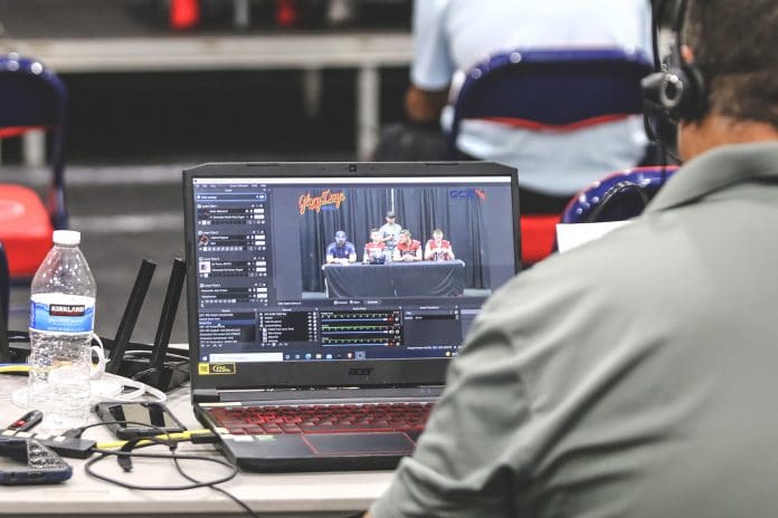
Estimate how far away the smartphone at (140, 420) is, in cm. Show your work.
Opposite edges: (101, 420), (180, 421)
Actual size across the view ≈ 7.9 cm
Apparent size = √((180 − 101)² + (421 − 420)²) = 79 px
Focal length ≈ 3250 px
Depth = focal length × actual size / apparent size = 3250 × 7.9 / 79 = 325.0 cm
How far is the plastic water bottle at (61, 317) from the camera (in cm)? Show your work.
Opposite edges: (65, 229), (55, 429)
Actual size across the view ≈ 20.3 cm
Apparent size = √((65 − 55)² + (429 − 229)²) = 200 px
Depth = focal length × actual size / apparent size = 3250 × 20.3 / 200 = 329.9 cm
